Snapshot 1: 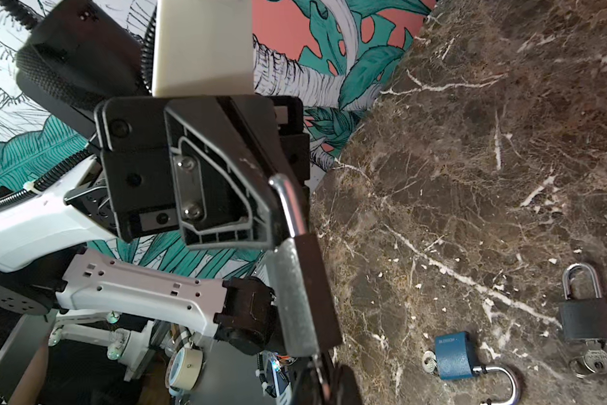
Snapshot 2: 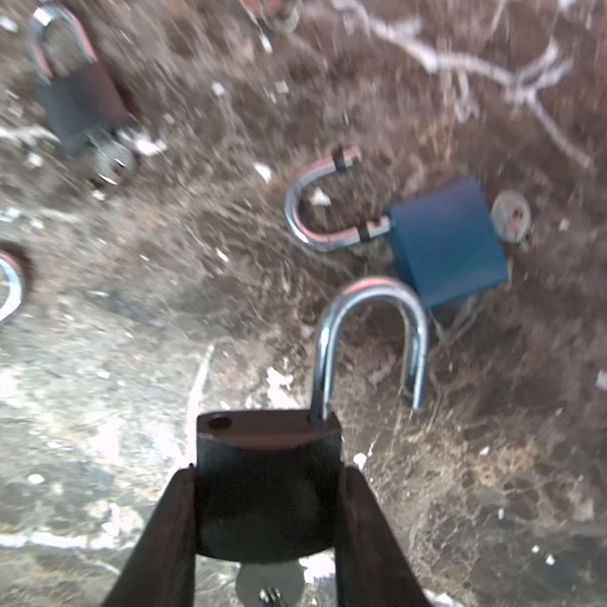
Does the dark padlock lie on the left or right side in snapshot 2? left
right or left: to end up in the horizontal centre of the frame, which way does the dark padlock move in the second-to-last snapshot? left
